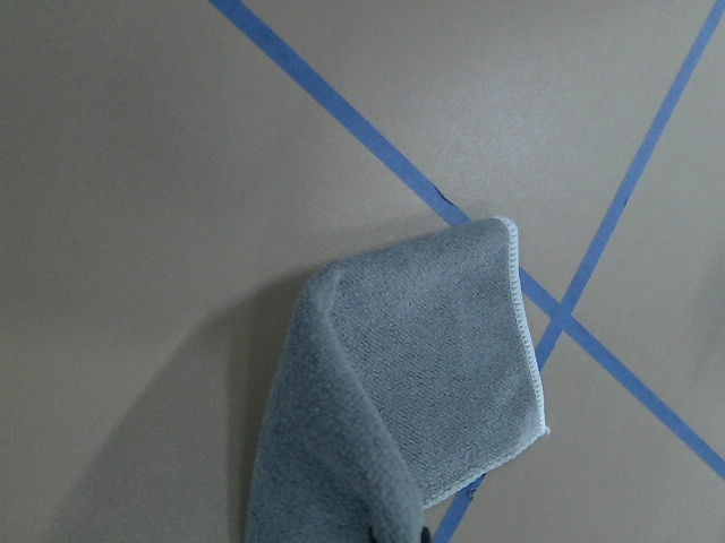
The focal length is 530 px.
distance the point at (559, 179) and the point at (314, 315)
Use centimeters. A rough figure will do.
Approximately 16 cm.
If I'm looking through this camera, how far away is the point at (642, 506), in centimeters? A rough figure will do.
Its depth is about 31 cm.
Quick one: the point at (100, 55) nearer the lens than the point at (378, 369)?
yes
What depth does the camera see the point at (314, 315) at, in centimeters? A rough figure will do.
The depth is 22 cm.
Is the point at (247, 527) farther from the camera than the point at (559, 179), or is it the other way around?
The more distant is the point at (559, 179).
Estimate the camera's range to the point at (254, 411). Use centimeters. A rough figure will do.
Somewhere near 22 cm.
